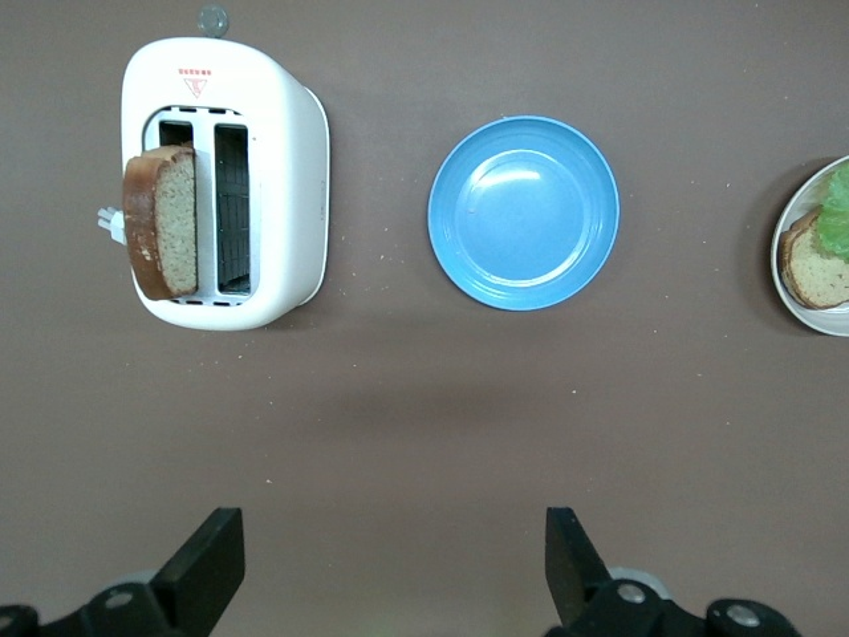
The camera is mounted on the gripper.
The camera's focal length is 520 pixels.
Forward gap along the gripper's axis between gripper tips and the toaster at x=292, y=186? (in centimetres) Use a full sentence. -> To be level with the toaster at x=292, y=186, the gripper must still advance 25.4 centimetres.
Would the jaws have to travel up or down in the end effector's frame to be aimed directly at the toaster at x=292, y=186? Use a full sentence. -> In the gripper's frame, the vertical direction toward the toaster at x=292, y=186 is up.
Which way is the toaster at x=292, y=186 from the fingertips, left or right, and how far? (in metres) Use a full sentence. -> The left/right gap between the gripper fingers and the toaster at x=292, y=186 measures 0.097 metres left.
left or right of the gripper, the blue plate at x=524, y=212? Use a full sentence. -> Horizontally, the blue plate at x=524, y=212 is offset from the gripper to the right.
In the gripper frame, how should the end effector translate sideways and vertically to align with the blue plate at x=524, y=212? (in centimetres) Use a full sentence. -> Aligning the claw with the blue plate at x=524, y=212 in the tool frame takes 11.1 centimetres right and 14.6 centimetres up.
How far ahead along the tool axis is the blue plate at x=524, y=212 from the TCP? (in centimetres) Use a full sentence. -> Only counting the approach direction, the blue plate at x=524, y=212 is forward of the fingertip plane by 39.6 centimetres.
